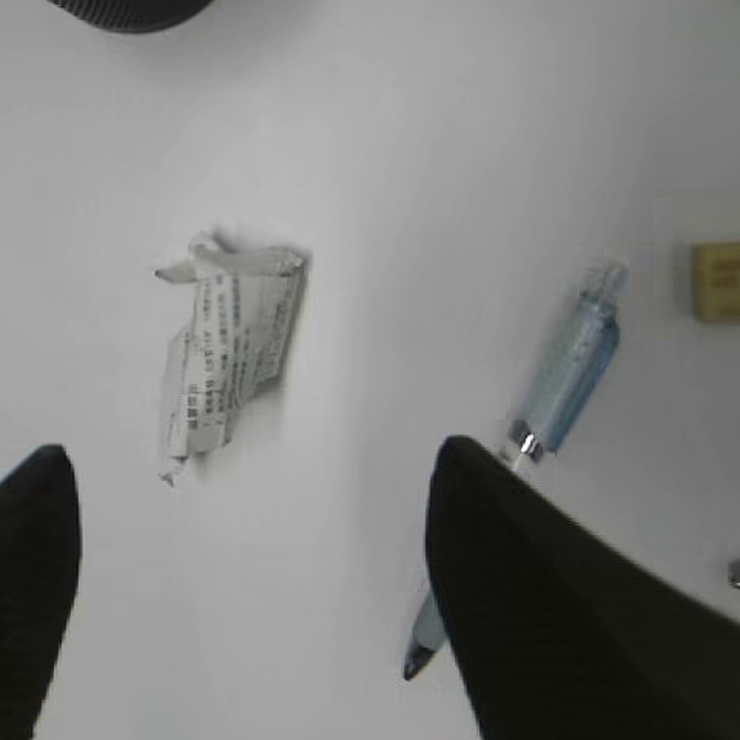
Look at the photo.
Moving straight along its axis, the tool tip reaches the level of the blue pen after 8.9cm.
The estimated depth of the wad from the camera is 21.0cm.
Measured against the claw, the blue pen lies right.
